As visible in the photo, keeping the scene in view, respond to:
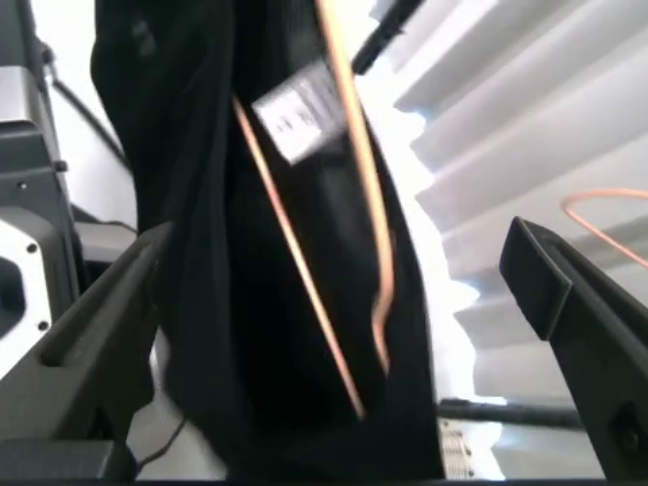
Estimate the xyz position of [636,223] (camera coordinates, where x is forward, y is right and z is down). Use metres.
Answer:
(0.878, 0.617, -0.039)

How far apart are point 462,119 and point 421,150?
17.7 cm

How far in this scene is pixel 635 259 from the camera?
2.890ft

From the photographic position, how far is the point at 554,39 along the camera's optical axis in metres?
0.997

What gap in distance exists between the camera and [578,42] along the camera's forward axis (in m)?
0.952

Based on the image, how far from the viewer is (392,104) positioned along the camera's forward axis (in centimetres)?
144.9

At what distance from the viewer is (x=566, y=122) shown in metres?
0.982

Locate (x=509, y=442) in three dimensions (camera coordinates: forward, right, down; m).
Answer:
(1.161, 0.489, 0.526)

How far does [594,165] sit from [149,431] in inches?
42.58

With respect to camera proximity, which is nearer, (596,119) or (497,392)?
(596,119)

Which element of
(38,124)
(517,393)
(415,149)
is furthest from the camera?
(415,149)

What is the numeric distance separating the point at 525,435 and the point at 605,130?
74.6 cm

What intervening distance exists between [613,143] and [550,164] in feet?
0.463

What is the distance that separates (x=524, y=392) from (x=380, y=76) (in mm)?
1055

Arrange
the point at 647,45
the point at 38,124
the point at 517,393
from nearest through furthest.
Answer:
the point at 38,124, the point at 647,45, the point at 517,393

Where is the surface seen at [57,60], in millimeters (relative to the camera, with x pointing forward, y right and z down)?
(1124, -709, -486)

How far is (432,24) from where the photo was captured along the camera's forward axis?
125.7 centimetres

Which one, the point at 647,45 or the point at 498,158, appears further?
the point at 498,158

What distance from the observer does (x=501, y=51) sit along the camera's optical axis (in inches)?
44.15

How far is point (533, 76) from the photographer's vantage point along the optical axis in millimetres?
1050

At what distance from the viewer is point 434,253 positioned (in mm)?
1366

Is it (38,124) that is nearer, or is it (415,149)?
(38,124)

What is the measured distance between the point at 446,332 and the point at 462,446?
49.6cm
